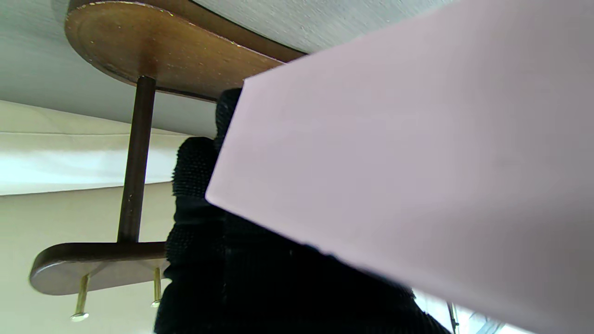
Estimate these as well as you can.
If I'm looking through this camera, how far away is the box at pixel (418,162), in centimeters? Roughly 5.4 centimeters.
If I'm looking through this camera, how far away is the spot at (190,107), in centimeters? Roughly 32.0 centimeters.
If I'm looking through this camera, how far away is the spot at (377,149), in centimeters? Roughly 5.9 centimeters.
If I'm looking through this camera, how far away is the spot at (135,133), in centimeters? Roughly 22.3 centimeters.
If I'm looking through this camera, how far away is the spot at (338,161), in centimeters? Roughly 6.4 centimeters.
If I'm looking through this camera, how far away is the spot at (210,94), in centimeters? Roughly 26.6 centimeters.
